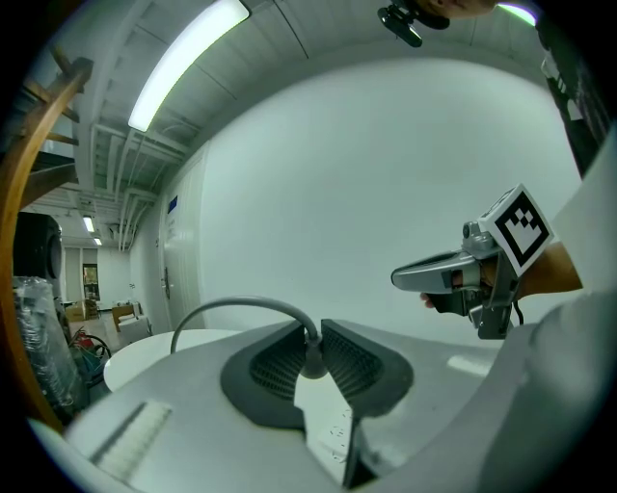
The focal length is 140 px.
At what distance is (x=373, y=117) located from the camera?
435 millimetres

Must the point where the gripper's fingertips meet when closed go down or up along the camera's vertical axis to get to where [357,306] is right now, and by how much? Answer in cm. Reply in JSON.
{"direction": "down", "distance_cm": 14.1}

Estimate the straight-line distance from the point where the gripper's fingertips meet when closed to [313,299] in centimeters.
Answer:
41.9

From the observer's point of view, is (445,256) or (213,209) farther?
(213,209)

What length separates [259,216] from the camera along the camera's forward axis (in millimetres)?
613

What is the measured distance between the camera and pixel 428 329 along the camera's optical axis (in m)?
0.35

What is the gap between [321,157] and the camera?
1.685 feet

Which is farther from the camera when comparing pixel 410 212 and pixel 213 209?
pixel 213 209

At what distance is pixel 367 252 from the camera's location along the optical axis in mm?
447

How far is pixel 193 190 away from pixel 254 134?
0.65m

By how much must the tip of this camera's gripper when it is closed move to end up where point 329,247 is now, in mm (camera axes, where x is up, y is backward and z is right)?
(53, -385, 54)

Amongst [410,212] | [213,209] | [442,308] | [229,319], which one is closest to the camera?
[442,308]

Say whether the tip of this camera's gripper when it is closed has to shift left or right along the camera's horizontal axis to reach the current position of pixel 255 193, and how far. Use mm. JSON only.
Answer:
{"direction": "left", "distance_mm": 263}

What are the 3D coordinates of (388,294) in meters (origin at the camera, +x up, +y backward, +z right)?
(-0.146, -0.416, 0.242)

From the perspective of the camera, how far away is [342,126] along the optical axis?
482 mm

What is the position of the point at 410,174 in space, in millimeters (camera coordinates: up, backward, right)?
(242, -398, 327)

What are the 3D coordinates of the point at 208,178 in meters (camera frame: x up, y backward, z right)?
(0.466, -0.807, -0.686)

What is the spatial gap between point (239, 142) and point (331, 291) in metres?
0.96

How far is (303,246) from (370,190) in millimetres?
307

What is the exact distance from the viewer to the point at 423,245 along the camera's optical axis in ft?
1.26

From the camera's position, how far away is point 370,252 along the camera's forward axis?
0.44 meters

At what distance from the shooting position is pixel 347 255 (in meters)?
0.47

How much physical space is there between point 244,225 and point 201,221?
17.07 inches

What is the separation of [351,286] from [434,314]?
28.9cm

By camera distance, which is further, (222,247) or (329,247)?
(222,247)

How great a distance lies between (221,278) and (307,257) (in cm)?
51.7

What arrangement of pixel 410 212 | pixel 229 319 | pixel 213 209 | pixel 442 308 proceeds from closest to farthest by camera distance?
pixel 442 308 → pixel 410 212 → pixel 229 319 → pixel 213 209
